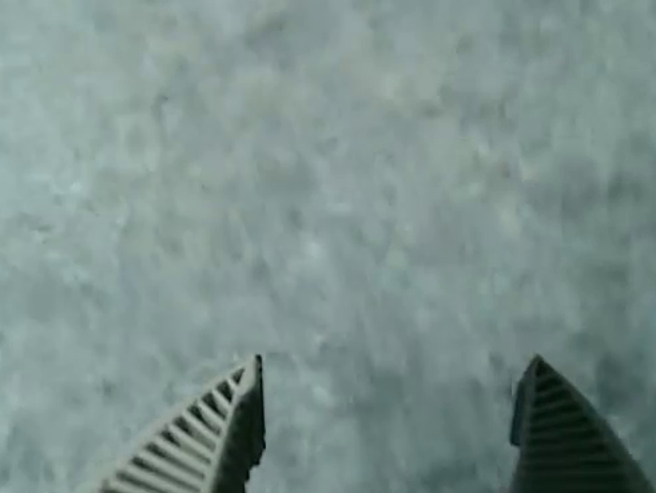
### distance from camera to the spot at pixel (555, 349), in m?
0.159 metres

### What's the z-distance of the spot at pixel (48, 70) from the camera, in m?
0.264 metres

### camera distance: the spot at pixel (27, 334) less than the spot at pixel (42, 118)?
Yes

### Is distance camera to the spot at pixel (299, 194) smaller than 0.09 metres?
No

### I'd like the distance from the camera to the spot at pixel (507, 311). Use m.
0.166 metres

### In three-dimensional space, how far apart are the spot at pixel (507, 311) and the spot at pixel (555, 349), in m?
0.016 metres

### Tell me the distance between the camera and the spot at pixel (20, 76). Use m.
0.266 metres

